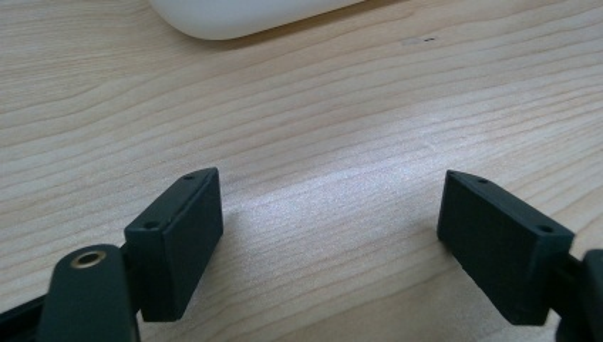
What is the distance between the camera and the spot at pixel (14, 252)? In meters, please. Approx. 0.103 m
What is the distance between the camera and the spot at pixel (401, 23)? In meters, please. Approx. 0.158 m
What is the distance between the camera and the spot at pixel (525, 54)? In meters, please. Approx. 0.147 m
